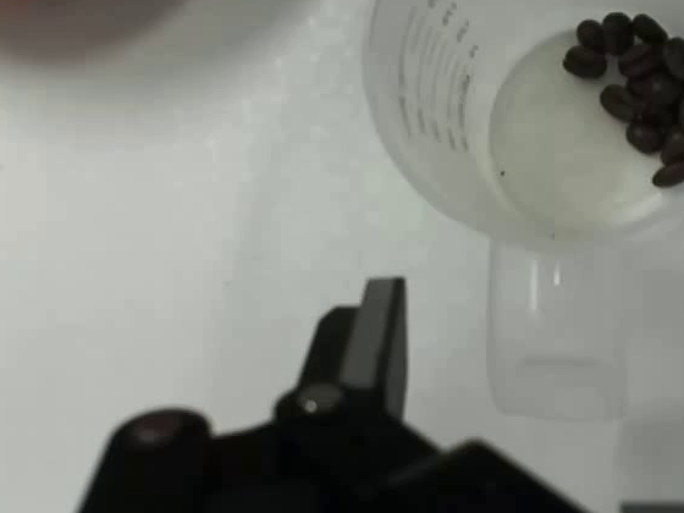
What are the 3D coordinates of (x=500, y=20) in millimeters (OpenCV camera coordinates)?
(44, -67, 246)

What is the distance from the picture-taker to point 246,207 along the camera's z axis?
288 millimetres

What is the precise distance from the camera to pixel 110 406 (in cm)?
30.1

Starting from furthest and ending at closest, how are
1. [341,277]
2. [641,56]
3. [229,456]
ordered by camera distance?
[341,277], [641,56], [229,456]

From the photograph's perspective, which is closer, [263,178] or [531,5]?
[531,5]

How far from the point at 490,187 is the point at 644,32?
6.1cm

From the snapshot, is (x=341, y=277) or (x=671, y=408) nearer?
(x=671, y=408)

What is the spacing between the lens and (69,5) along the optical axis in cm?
31.5

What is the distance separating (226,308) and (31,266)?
0.072m

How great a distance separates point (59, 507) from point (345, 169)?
142mm

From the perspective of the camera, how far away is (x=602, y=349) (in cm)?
24.6

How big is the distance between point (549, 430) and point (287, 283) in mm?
91

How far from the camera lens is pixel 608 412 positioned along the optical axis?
24.5cm

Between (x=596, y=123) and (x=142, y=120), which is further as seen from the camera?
(x=142, y=120)

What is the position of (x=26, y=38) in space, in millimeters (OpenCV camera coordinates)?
(-106, -75, 320)

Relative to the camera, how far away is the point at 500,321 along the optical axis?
0.843ft

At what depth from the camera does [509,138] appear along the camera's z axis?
0.257 m

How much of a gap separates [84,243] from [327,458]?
0.217 m

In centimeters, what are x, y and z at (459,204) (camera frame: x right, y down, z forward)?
(3.0, -1.3, 22.6)

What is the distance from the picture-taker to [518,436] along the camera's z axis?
0.255m

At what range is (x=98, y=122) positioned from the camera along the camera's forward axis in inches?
12.15

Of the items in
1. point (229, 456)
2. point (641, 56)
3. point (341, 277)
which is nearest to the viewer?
point (229, 456)

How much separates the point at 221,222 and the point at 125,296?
0.132ft
